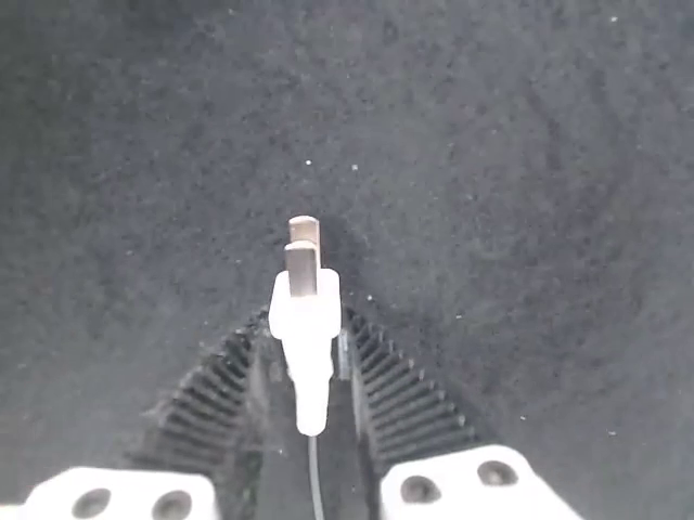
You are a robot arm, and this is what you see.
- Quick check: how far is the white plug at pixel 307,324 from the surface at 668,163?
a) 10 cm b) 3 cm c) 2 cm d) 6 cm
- a) 10 cm
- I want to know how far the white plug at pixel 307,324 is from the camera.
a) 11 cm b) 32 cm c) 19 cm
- a) 11 cm
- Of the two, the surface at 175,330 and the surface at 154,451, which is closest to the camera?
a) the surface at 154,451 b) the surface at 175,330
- a) the surface at 154,451
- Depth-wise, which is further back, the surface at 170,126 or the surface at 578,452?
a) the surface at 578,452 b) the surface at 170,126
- a) the surface at 578,452
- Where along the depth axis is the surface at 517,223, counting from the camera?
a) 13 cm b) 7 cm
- a) 13 cm
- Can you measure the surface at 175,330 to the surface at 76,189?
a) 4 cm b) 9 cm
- a) 4 cm
